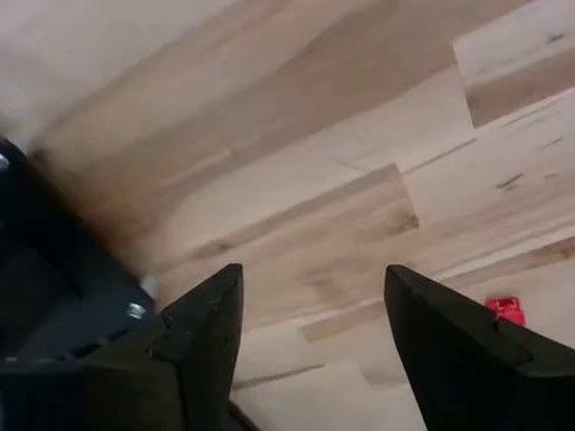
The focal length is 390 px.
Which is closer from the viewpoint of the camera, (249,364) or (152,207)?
(152,207)

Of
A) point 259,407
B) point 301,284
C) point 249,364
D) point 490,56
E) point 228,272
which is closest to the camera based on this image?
point 228,272

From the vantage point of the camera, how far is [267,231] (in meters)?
0.224

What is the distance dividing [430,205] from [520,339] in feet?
0.514

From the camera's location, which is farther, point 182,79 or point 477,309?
point 182,79

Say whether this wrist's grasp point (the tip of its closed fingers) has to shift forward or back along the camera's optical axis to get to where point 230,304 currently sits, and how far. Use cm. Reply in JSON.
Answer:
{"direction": "back", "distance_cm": 2.3}

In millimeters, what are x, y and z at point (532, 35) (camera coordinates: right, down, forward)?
(107, -78, 170)

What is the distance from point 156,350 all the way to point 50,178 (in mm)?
185

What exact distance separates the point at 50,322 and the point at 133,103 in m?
0.137

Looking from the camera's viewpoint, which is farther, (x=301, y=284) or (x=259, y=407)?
(x=259, y=407)

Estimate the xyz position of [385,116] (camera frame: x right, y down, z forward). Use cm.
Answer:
(4.7, -4.8, 18.9)

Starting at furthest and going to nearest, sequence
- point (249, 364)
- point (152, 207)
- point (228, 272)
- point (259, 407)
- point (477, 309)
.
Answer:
point (259, 407)
point (249, 364)
point (152, 207)
point (228, 272)
point (477, 309)

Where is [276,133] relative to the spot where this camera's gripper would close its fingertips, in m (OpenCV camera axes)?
(-0.013, -0.061, 0.084)

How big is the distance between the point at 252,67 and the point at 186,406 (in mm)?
152

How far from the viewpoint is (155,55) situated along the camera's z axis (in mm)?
174

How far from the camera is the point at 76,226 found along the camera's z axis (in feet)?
0.677

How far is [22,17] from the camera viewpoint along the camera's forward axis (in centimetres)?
16.5

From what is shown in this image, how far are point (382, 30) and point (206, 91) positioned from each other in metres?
0.084

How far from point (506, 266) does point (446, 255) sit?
0.127 feet

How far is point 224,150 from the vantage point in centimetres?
19.8

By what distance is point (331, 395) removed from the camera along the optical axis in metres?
0.302

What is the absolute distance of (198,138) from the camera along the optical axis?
0.195 meters

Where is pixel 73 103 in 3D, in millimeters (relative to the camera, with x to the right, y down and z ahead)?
(-104, -54, 185)

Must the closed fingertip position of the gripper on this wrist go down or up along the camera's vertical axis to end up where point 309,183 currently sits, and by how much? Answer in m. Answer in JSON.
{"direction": "up", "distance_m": 0.037}

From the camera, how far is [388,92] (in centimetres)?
18.3

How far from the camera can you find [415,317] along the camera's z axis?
0.085 meters

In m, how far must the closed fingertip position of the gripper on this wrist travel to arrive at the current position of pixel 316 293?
0.142
